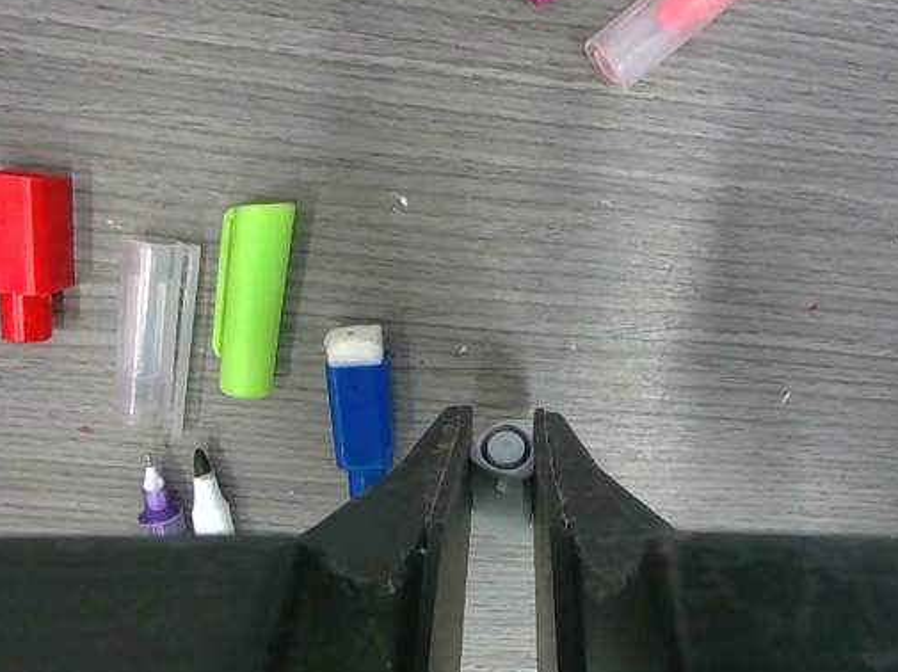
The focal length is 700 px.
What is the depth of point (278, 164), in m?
0.145
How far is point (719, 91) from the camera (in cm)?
15.0
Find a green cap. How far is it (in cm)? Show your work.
Location: (255, 228)
Opposite edges: (236, 397), (261, 203)
Span in the image = √((261 - 236)² + (397 - 203)²) = 196 px
Real span ≈ 4.1 cm
Depth = focal length × real span / span in the image = 700 × 4.1 / 196 = 14.6 cm
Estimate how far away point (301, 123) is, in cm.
14.4
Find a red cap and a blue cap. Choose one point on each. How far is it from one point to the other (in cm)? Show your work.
Red cap: pixel (27, 267), depth ≈ 13.5 cm
Blue cap: pixel (361, 415), depth ≈ 14.9 cm
Difference across the image ≈ 7.0 cm
Depth difference = 14.9 - 13.5 = 1.4 cm
Straight-line distance = √(difference across the image² + depth difference²) = √(7.0² + 1.4²) = 7.1 cm
